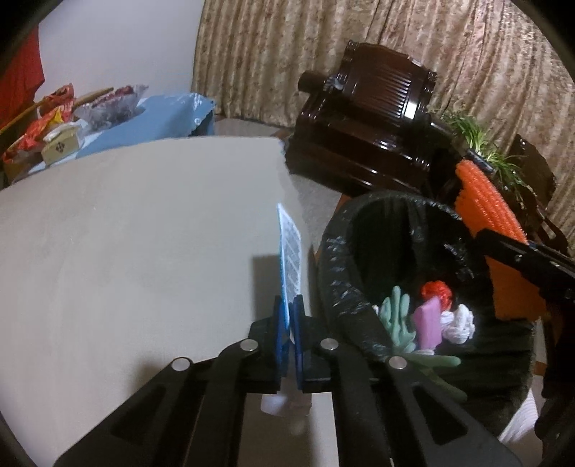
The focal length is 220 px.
Input: Point to a crumpled white wad.
Output: (458, 322)
Input: Check whether the camera can see a pink block. Answer yes or no.
Output: yes
Input: In this picture, how far from the camera is the spot at (114, 299)? Use a full sentence.
Output: The spot at (114, 299) appears at a camera distance of 14.6 centimeters.
Input: depth from camera for the green rubber glove
Use a full sentence.
Output: The green rubber glove has a depth from the camera of 27.4 centimeters.
